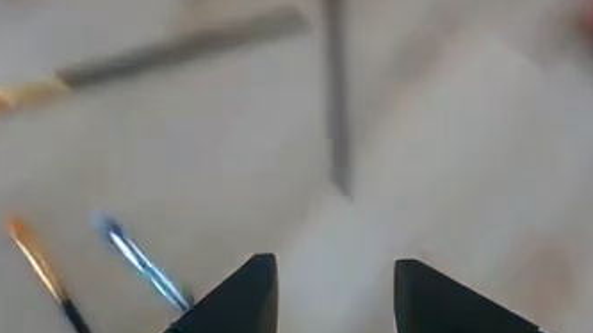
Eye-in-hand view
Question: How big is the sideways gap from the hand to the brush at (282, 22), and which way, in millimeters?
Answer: 12 millimeters left

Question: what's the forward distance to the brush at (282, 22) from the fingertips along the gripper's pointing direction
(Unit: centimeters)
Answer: 22.3 centimeters

